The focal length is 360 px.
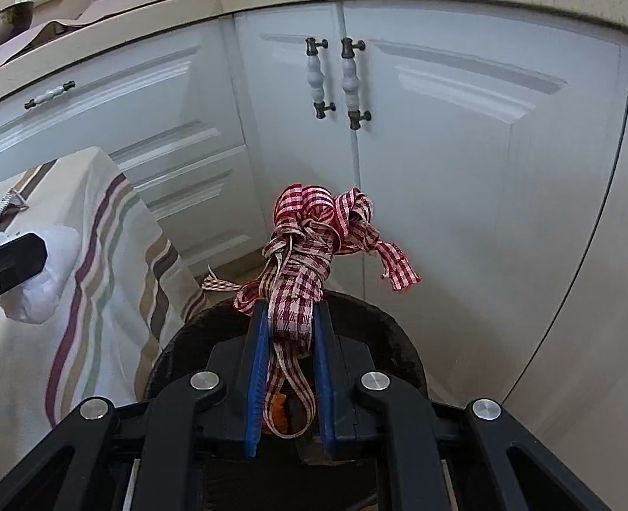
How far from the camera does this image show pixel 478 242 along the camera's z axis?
360 millimetres

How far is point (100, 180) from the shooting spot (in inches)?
15.09

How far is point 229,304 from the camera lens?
401 millimetres

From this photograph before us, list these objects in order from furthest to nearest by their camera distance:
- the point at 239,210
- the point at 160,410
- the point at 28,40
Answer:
the point at 239,210 > the point at 28,40 > the point at 160,410

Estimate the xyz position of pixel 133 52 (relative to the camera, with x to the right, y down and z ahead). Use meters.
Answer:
(-0.357, -0.398, 0.571)

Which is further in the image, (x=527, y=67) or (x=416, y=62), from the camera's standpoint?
(x=416, y=62)

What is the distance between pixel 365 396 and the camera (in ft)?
0.242

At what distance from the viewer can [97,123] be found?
61.0 cm

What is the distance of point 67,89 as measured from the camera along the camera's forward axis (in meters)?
0.522

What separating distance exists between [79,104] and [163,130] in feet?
0.660

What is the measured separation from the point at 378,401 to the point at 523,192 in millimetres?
283

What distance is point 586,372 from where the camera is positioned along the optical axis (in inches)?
10.77

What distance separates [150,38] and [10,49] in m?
0.335

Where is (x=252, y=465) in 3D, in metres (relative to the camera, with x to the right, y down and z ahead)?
(-0.063, 0.232, 0.346)

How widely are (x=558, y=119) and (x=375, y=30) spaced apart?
224mm

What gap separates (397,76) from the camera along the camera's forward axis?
350 mm

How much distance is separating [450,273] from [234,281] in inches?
29.08

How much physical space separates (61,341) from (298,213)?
22.7 cm

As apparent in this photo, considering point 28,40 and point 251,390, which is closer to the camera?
point 251,390

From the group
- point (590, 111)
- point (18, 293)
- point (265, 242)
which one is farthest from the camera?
point (265, 242)

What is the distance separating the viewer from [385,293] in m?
0.607

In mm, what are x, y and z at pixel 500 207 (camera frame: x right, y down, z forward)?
(180, -43, 312)

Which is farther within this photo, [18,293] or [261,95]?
[261,95]
